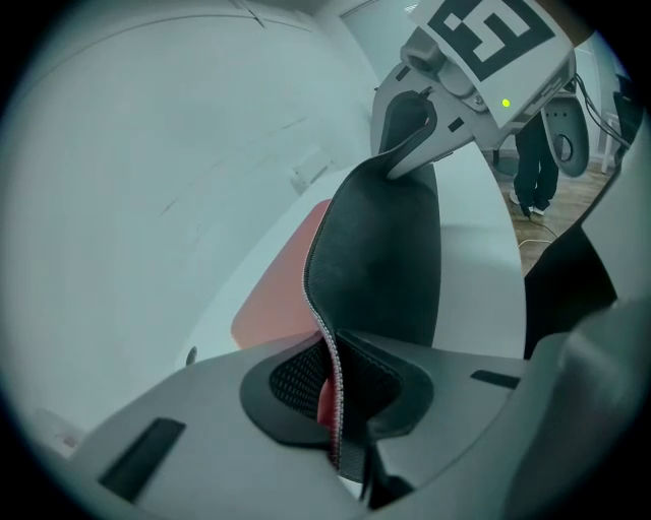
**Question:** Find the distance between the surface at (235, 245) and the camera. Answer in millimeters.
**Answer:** 551 mm or so.

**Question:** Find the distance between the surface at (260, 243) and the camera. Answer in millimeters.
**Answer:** 476 mm or so.

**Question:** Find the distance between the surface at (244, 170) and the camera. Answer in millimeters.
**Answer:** 558 mm or so.

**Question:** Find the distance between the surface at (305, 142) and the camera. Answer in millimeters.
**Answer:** 798 mm or so.

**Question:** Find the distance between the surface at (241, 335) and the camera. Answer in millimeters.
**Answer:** 218 mm or so.

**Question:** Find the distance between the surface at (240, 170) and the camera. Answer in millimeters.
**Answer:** 544 mm or so.

